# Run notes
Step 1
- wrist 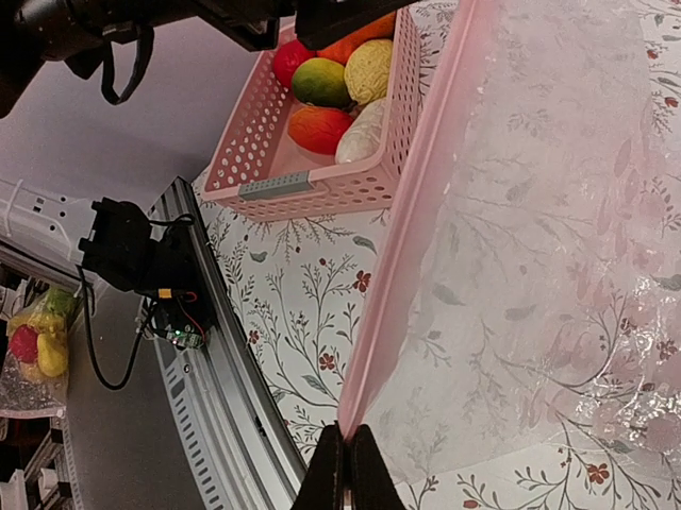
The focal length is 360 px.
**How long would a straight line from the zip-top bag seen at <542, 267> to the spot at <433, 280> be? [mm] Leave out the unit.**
89

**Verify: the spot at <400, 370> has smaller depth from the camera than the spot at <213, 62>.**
Yes.

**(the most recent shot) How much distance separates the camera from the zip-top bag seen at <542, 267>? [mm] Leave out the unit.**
245

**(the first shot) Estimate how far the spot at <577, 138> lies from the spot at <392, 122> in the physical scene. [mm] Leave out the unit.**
169

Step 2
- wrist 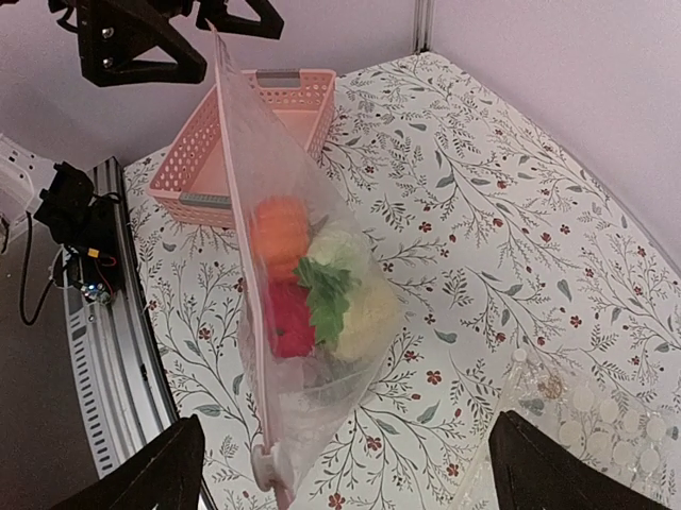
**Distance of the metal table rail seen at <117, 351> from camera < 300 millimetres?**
No.

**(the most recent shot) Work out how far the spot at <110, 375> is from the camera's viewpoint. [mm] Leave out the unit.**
382

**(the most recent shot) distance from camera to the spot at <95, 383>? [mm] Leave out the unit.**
377

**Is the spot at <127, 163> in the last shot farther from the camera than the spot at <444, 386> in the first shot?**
Yes.

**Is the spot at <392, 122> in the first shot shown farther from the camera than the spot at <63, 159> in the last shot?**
No.

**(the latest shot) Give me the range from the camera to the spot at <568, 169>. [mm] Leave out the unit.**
517

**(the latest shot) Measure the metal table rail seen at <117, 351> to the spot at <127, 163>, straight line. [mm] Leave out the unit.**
420

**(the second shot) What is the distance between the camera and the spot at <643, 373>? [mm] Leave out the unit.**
337

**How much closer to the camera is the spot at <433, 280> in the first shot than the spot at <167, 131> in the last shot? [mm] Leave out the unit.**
352

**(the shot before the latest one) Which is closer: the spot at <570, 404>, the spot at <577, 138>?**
spot at <570, 404>

